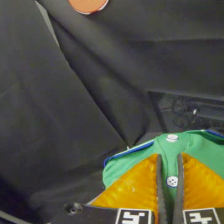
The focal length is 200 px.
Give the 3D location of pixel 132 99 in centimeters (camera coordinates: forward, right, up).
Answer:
(105.9, 11.0, 7.4)

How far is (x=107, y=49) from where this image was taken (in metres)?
0.849

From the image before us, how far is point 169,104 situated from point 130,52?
48.7 cm

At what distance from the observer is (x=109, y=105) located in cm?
124.0

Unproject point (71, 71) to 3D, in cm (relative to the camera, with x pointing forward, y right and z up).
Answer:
(110.5, -24.3, 25.0)

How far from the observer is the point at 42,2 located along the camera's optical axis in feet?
3.052

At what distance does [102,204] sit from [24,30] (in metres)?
1.092

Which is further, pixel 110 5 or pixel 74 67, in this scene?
pixel 74 67

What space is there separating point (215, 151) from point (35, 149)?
1.299 m

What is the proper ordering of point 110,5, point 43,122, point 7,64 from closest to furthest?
point 110,5
point 7,64
point 43,122

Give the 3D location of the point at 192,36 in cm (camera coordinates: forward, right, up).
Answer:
(53.5, 24.4, 26.8)

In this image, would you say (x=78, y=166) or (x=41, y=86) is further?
(x=78, y=166)

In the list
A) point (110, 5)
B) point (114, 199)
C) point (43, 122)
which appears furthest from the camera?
point (43, 122)

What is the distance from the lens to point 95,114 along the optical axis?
1.262 meters

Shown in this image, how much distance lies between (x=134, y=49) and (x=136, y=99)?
0.355 metres

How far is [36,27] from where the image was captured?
0.932 m

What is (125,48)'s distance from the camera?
77.5cm

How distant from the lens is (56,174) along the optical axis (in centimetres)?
141.9

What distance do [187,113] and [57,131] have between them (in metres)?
1.026

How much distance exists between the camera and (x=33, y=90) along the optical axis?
107.5cm

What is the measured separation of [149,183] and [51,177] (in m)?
1.511

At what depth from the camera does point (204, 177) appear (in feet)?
0.351

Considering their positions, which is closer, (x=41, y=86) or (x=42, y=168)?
(x=41, y=86)
